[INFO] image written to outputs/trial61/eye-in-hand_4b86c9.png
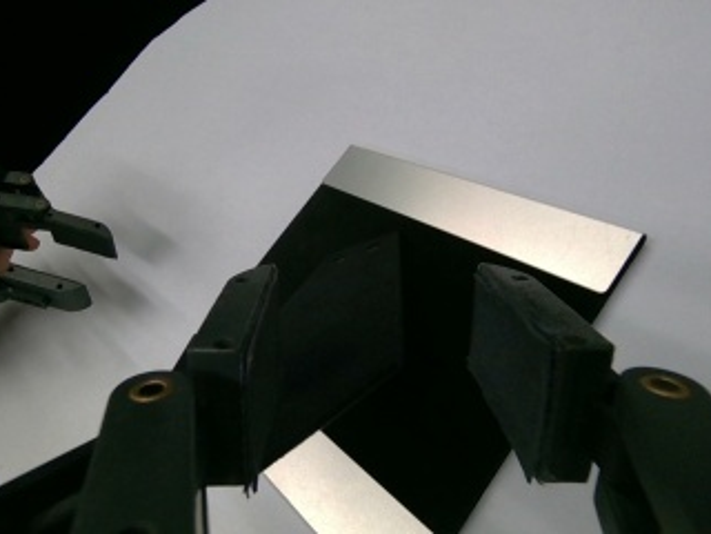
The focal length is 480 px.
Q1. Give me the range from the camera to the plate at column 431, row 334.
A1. About 20.1 centimeters

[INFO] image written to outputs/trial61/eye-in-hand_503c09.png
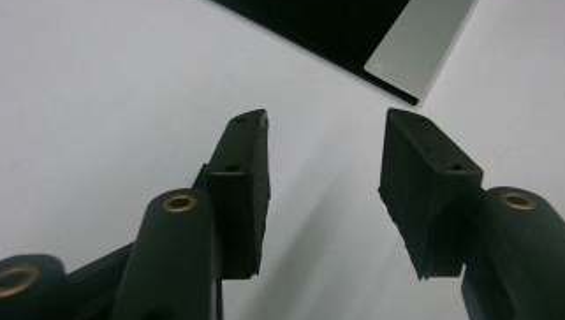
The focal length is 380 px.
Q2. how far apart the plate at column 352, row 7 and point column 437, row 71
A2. About 5.5 centimeters

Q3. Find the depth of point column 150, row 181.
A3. About 14.3 centimeters

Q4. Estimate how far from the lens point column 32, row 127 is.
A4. About 15.1 centimeters

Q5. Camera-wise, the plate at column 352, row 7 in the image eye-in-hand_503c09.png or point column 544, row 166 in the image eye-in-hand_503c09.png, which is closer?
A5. Point column 544, row 166 in the image eye-in-hand_503c09.png

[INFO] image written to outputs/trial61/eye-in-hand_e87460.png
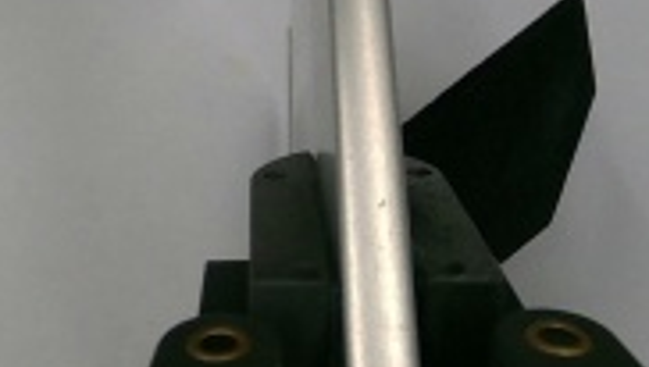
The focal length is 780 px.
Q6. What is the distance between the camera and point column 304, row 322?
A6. About 7.7 centimeters

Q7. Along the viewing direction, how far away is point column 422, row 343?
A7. About 7.8 centimeters

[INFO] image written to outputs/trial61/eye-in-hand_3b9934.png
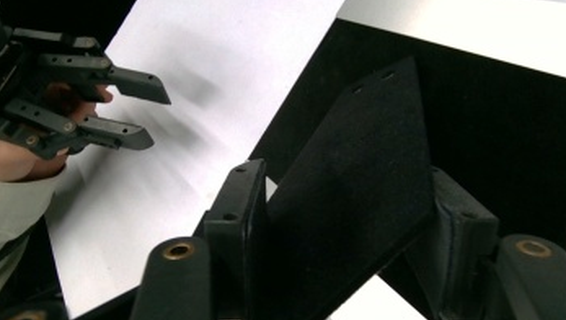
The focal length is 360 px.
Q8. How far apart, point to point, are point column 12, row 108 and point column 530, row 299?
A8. About 28.7 centimeters

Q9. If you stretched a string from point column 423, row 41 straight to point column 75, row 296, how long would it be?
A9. About 32.6 centimeters

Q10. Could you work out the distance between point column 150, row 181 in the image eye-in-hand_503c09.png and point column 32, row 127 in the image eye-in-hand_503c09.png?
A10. About 5.2 centimeters

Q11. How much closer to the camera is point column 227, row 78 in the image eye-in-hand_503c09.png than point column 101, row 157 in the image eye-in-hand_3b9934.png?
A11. 19.7 centimeters

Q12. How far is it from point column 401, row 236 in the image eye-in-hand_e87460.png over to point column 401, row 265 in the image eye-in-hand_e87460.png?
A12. About 0.3 centimeters

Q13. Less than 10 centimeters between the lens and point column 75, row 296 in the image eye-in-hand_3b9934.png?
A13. Nope

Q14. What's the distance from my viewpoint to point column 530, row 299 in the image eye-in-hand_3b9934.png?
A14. About 5.3 centimeters

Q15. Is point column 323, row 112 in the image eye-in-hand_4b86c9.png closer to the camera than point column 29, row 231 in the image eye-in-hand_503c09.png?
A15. Nope

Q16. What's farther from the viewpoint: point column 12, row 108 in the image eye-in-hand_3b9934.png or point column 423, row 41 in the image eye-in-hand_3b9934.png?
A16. Point column 12, row 108 in the image eye-in-hand_3b9934.png

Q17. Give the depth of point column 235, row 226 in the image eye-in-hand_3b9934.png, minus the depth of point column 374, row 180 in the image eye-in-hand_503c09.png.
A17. -8.0 centimeters

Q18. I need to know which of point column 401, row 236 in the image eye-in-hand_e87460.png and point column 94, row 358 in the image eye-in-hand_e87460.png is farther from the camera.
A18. Point column 94, row 358 in the image eye-in-hand_e87460.png

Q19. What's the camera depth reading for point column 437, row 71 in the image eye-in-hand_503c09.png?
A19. About 18.1 centimeters

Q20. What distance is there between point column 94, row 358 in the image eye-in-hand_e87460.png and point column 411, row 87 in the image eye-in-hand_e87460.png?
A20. About 14.3 centimeters

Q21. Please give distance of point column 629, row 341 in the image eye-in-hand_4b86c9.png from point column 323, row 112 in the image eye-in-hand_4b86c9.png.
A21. About 22.4 centimeters

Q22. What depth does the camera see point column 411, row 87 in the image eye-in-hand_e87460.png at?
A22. About 28.0 centimeters

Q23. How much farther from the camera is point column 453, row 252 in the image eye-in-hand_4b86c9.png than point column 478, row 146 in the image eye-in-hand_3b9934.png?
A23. 7.5 centimeters

